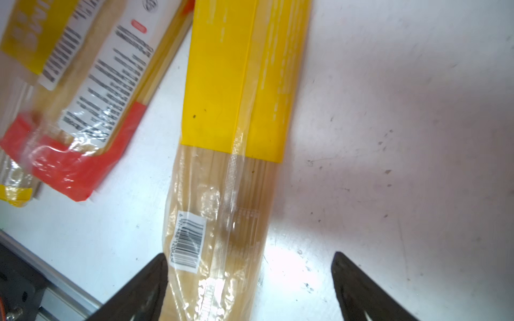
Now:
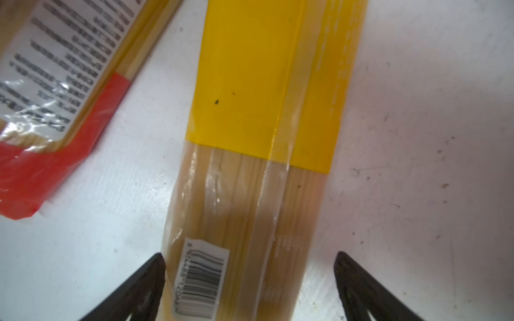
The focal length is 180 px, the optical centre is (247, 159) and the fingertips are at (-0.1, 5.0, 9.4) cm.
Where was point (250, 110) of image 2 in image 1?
[218, 120]
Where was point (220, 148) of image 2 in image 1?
[199, 147]
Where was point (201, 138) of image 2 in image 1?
[186, 141]
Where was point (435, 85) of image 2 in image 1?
[371, 90]
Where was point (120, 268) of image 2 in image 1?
[140, 239]
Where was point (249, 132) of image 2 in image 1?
[217, 135]
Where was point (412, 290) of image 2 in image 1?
[367, 263]
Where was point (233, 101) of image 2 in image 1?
[205, 115]
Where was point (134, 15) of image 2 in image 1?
[146, 64]
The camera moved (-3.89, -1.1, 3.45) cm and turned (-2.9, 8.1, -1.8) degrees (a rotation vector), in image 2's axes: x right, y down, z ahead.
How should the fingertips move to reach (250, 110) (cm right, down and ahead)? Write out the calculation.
Match in image 1: (218, 120)
Lens distortion: small
Without the rotation = (218, 120) rotated by (2.9, -8.1, 1.8) degrees = (192, 107)
Parallax in x = 192 - 250 = -58 px
Pixels from centre = 192 - 247 = -55 px
Depth = (focal length · move right - pixels from centre · move ahead) / parallax = (180 · (-3.89) - (-55) · 3.45) / (-58) = (-700.2 - (-189.75)) / (-58) = -510.45 / (-58) = 8.8 cm
Right of the camera = (x - centre x) · depth / focal length = (250 - 247) · 8.8 / 180 = 0.1 cm
Down from the camera = (y - centre y) · depth / focal length = (110 - 159) · 8.8 / 180 = -2.4 cm
Offset = (right, down, depth) - fingertips = (0.1, -2.4, 8.8) - (-0.1, 5.0, 9.4) = (0.2, -7.4, -0.6) cm
Between the fingers? no
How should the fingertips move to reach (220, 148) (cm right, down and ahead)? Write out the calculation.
Match in image 1: (199, 147)
Lens distortion: small
Without the rotation = (199, 147) rotated by (2.9, -8.1, 1.8) degrees = (171, 135)
Parallax in x = 171 - 220 = -49 px
Pixels from centre = 171 - 247 = -76 px
Depth = (focal length · move right - pixels from centre · move ahead) / parallax = (180 · (-3.89) - (-76) · 3.45) / (-49) = (-700.2 - (-262.2)) / (-49) = -438 / (-49) = 8.9 cm
Right of the camera = (x - centre x) · depth / focal length = (220 - 247) · 8.9 / 180 = -1.3 cm
Down from the camera = (y - centre y) · depth / focal length = (148 - 159) · 8.9 / 180 = -0.5 cm
Offset = (right, down, depth) - fingertips = (-1.3, -0.5, 8.9) - (-0.1, 5.0, 9.4) = (-1.2, -5.5, -0.5) cm
Between the fingers? no
